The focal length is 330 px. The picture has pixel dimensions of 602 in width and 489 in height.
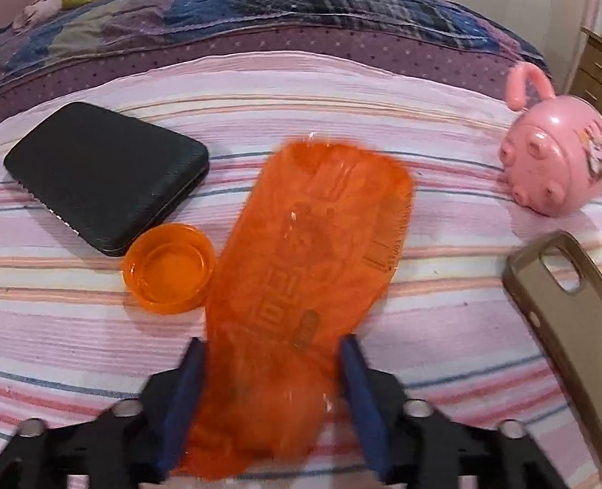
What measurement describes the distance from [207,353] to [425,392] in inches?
3.23

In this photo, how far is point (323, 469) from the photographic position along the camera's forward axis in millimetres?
93

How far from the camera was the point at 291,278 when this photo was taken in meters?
0.115

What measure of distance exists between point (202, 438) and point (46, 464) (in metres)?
0.053

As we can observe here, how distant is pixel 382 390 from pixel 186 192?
131mm

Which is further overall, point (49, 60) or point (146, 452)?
point (49, 60)

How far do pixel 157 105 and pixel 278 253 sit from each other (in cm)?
16.9

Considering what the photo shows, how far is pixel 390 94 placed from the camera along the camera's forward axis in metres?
0.234

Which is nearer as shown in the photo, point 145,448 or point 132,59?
point 145,448

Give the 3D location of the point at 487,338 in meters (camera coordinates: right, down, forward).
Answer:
(0.082, 0.040, 0.127)

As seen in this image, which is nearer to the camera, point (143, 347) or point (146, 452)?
point (146, 452)

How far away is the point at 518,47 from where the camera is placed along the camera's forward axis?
23.83 inches

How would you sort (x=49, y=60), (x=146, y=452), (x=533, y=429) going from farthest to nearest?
(x=49, y=60) > (x=533, y=429) > (x=146, y=452)

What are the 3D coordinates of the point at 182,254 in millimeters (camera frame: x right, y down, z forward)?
(-50, 4, 137)

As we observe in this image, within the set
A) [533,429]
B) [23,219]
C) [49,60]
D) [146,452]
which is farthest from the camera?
[49,60]

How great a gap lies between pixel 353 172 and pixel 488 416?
4.44 inches

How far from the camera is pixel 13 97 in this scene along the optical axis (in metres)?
0.537

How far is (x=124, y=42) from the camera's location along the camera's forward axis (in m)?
0.531

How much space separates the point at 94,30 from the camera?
0.550 metres

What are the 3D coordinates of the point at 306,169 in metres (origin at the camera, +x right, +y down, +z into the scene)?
(0.003, -0.030, 0.132)

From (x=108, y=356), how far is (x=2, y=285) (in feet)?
0.271

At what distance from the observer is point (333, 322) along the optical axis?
114 millimetres

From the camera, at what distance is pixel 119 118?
18.5 cm
